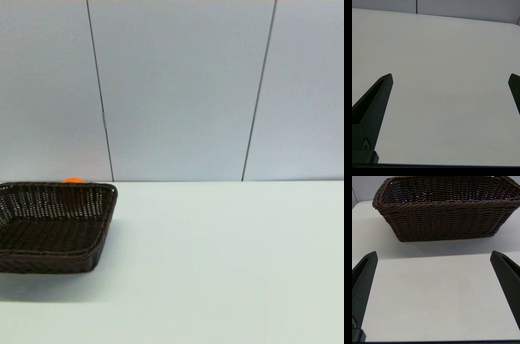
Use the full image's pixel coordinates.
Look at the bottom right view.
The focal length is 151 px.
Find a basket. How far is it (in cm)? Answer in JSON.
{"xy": [450, 215], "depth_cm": 28.3}
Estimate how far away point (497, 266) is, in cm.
11.0
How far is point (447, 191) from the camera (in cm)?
42.1
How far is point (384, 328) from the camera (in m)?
0.203
